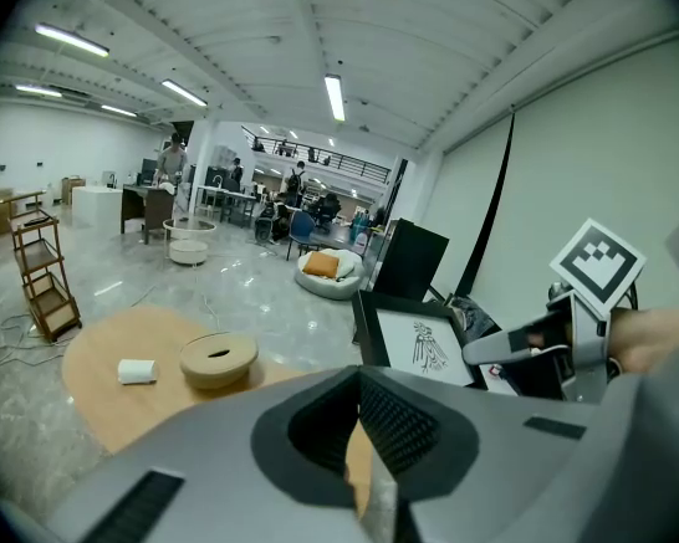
[INFO] depth separation the spot at pixel (418, 177) to the spot at pixel (235, 159): 1.51 meters
[INFO] deeper of the spot at pixel (412, 164) and the spot at pixel (274, 188): The spot at pixel (274, 188)
[INFO] the spot at pixel (261, 225) / the spot at pixel (483, 282) distance: 3.65 meters
[INFO] the spot at pixel (261, 225) distance from viewpoint: 3.53 meters
[INFO] estimated 3D distance, the spot at pixel (235, 159) to the spot at pixel (412, 164): 5.07 meters
[INFO] camera range to the spot at pixel (212, 131): 4.06 meters
[INFO] d(the spot at pixel (212, 131), the spot at pixel (274, 188)): 2.54 meters
[INFO] the spot at pixel (483, 282) distance from lens: 1.37 meters
